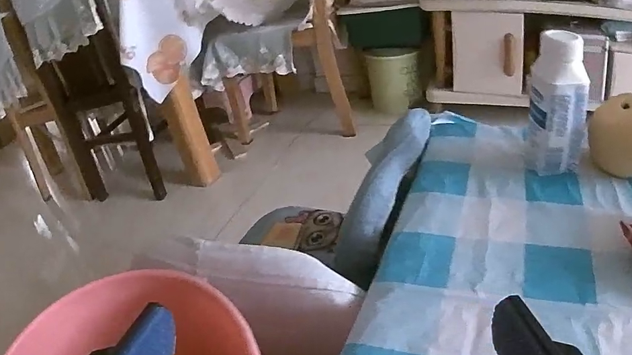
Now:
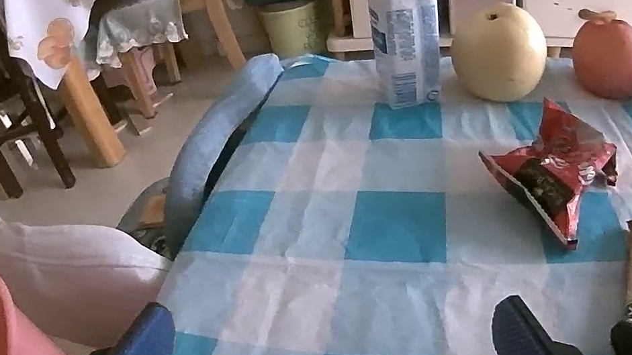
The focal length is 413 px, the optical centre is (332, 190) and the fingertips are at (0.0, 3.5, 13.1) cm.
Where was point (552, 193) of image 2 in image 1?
out of view
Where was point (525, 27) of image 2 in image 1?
out of view
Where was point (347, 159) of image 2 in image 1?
[511, 215]
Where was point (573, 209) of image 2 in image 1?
out of view
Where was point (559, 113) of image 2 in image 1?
out of view
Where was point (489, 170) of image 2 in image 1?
[625, 235]
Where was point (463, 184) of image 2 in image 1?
[603, 244]
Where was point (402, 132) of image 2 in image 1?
[551, 196]
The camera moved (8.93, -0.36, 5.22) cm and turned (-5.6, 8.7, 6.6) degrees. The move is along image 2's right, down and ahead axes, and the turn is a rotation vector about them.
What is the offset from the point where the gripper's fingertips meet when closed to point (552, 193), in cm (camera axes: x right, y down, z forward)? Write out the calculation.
Same point in image 1: out of view, so can't triangulate
Estimated depth ≈ 20.0 cm
Right of the camera ≈ 11.9 cm
Down from the camera ≈ 0.2 cm
From the fingertips = (right, down, depth) − fingertips = (11.9, 0.2, 20.0) − (0.0, 3.5, 13.1) = (11.9, -3.3, 6.9) cm
Is that point where the fingertips would close? no
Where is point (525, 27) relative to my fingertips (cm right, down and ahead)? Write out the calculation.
Same point in image 1: out of view, so can't triangulate
Estimated depth ≈ 27.4 cm
Right of the camera ≈ 14.8 cm
Down from the camera ≈ -12.5 cm
From the fingertips = (right, down, depth) − fingertips = (14.8, -12.5, 27.4) − (0.0, 3.5, 13.1) = (14.8, -16.0, 14.3) cm
Is that point where the fingertips would close? no
